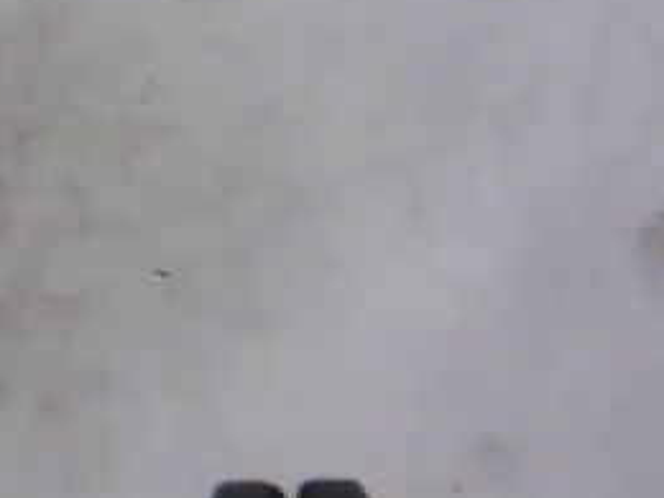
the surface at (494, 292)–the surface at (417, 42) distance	3 inches
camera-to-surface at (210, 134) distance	12 inches
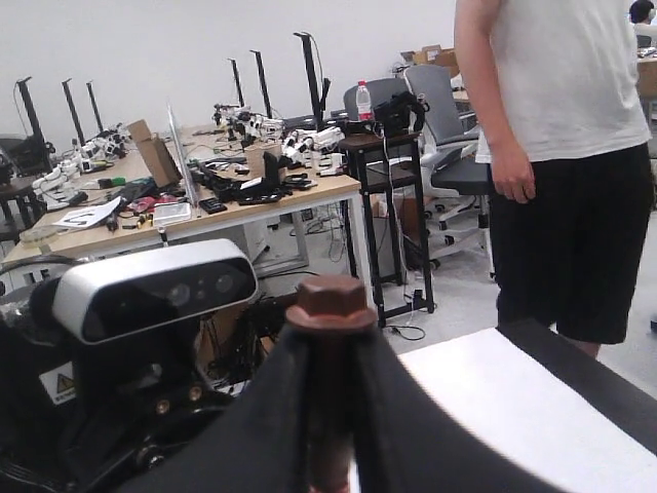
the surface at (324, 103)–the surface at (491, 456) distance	89 inches
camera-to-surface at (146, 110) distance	167 inches
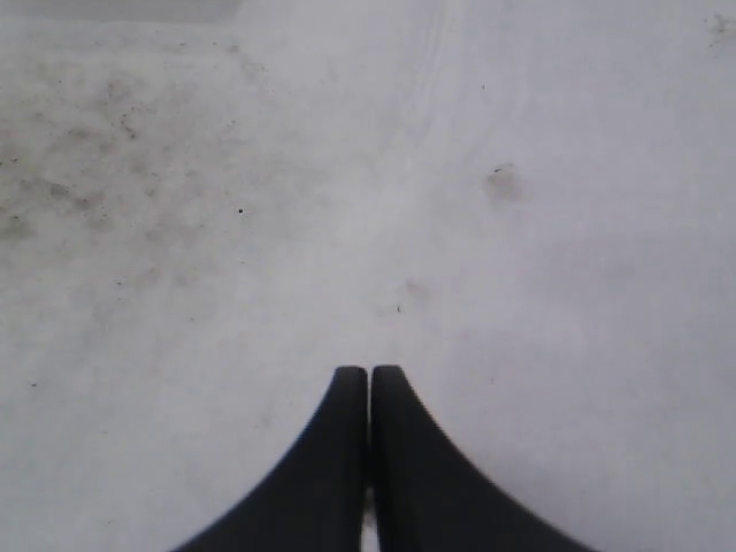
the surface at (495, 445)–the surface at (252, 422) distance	3 inches
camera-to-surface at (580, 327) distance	8 inches
